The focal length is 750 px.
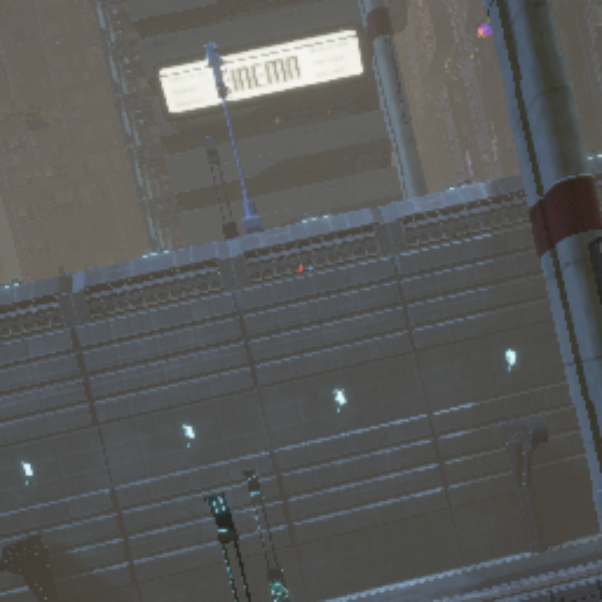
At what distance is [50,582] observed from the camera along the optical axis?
86.1 ft

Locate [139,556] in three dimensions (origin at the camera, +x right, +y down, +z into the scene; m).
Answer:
(-5.92, 9.46, 26.75)

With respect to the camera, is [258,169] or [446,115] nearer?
[258,169]

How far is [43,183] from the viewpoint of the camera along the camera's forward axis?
69857 millimetres

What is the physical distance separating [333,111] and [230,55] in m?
5.93

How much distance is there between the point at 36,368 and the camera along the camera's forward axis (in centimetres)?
2793

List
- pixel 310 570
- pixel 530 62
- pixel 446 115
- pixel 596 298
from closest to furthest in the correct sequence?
pixel 596 298, pixel 530 62, pixel 310 570, pixel 446 115

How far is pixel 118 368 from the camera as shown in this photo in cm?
2808

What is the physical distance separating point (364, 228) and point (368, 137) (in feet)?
44.1

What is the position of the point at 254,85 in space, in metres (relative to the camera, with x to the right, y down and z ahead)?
(-2.22, -10.55, 41.36)

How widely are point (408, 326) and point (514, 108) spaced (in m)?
12.1

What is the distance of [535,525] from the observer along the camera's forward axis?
25870 millimetres

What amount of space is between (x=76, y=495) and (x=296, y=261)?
1194cm

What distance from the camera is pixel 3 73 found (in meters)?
71.5

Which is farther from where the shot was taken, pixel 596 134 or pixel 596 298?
pixel 596 134

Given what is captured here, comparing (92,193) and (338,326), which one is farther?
(92,193)

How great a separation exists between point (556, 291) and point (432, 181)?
220ft

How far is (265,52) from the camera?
135ft

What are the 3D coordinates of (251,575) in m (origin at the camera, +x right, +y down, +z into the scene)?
(-1.83, 10.26, 26.71)

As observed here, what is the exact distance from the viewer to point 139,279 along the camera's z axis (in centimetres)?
2908

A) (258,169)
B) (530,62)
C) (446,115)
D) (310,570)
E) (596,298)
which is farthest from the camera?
(446,115)

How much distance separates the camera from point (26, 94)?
73456 mm

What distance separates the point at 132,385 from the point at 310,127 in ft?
63.1
